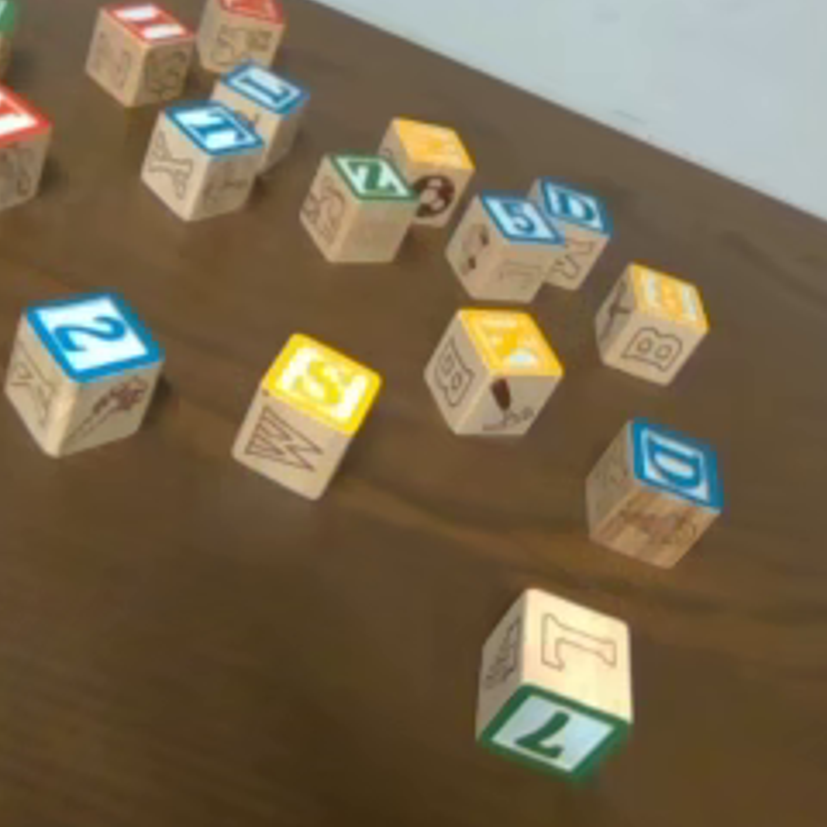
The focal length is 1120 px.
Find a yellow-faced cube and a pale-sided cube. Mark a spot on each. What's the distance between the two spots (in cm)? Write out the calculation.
Yellow-faced cube: pixel (318, 391), depth ~ 31.9 cm
Pale-sided cube: pixel (87, 356), depth ~ 29.6 cm
Difference in the image plane ~ 6.2 cm
Depth difference = 31.9 - 29.6 = 2.3 cm
Distance = sqrt(difference in the image plane**2 + depth difference**2) = sqrt(6.2**2 + 2.3**2) = 6.6 cm
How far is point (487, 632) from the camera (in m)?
0.318
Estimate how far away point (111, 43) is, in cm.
44.6
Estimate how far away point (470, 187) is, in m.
0.509
